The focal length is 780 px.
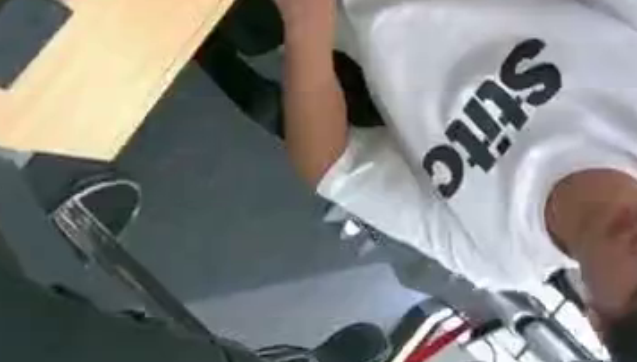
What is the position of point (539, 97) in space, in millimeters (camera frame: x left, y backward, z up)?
(-276, -934, 104)

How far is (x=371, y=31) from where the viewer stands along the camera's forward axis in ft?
3.30

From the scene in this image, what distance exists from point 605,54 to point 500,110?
0.487 ft

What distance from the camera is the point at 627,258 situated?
0.82 m

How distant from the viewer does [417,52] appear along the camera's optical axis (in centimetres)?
98.6

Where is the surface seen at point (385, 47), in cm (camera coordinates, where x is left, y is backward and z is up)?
(-8.9, -100.2, 17.3)

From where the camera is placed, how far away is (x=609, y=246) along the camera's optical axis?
83.7 cm

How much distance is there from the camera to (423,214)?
102.9cm

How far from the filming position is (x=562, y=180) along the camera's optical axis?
92.0 cm

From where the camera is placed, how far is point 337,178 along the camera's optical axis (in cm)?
105.2

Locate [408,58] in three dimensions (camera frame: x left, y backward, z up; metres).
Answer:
(-0.118, -0.992, 0.158)

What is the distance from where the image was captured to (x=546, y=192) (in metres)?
0.93

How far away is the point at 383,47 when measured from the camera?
100.3 centimetres
